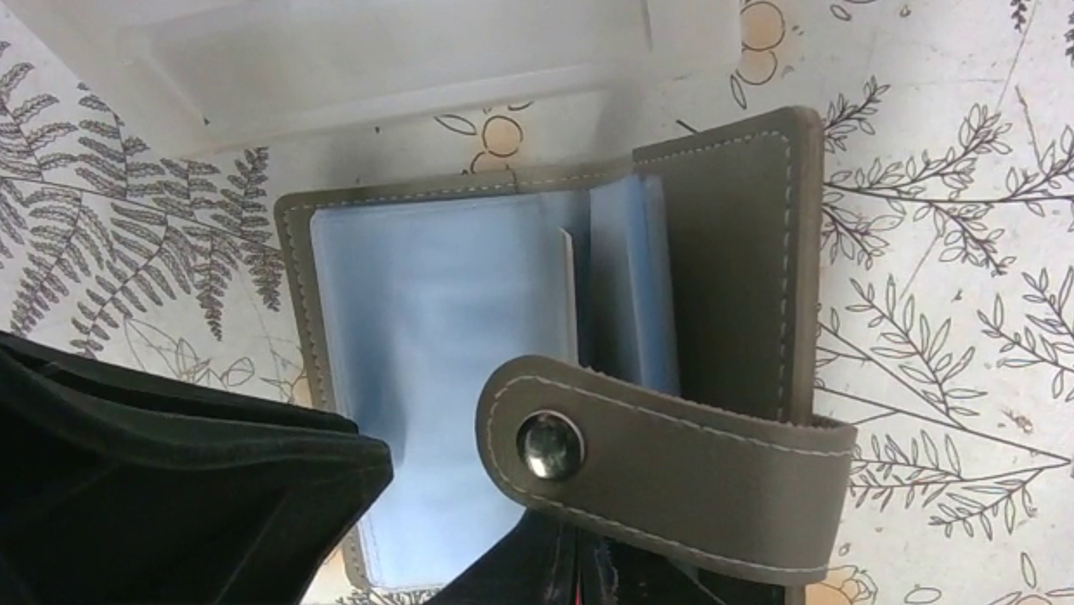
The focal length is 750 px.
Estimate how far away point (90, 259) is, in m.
0.20
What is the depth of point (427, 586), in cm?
19.0
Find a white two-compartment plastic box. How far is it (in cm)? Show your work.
Location: (234, 58)
Opposite edges: (68, 63), (733, 63)
Span in pixels = 733 - 68 = 665 px
Physical span ≈ 12.1 cm
Distance = focal length * physical span / span in pixels = 750 * 12.1 / 665 = 13.6 cm
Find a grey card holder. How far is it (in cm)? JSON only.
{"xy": [709, 481], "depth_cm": 9.4}
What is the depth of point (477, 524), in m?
0.19
